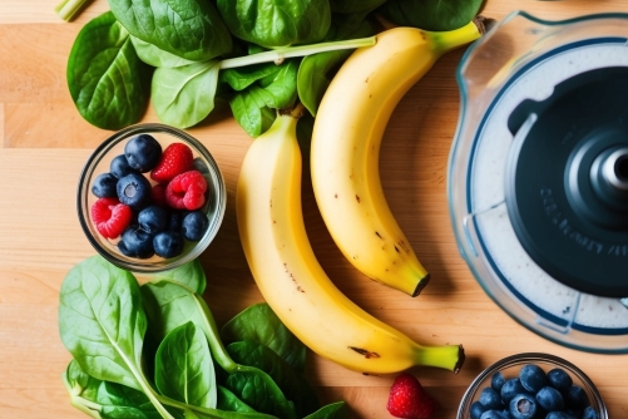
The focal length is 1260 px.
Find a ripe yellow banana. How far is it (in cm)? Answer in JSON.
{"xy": [361, 148], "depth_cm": 79.2}
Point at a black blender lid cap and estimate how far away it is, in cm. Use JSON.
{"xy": [617, 182], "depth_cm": 62.2}
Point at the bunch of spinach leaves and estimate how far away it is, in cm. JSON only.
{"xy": [196, 389], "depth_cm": 78.1}
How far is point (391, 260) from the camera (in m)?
0.784
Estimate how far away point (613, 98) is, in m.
0.670
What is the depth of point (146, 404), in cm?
78.8
